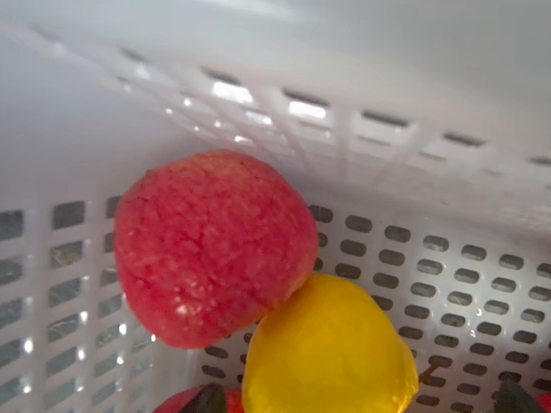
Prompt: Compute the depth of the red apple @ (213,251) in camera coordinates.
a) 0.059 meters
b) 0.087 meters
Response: b)

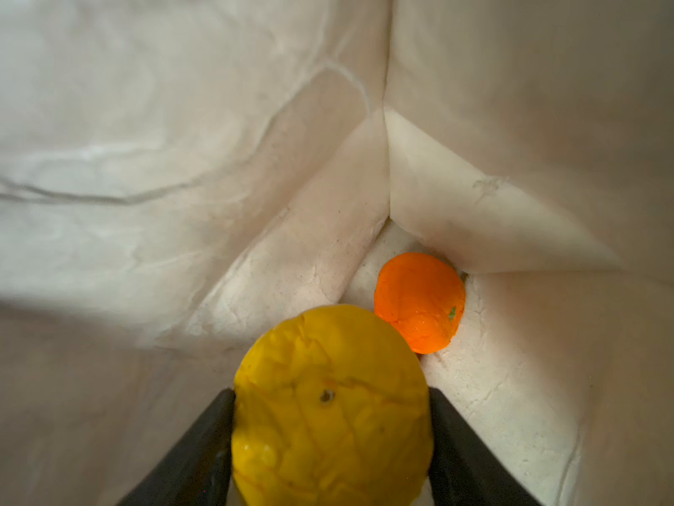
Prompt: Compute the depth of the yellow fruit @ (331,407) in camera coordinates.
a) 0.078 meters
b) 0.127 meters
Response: a)

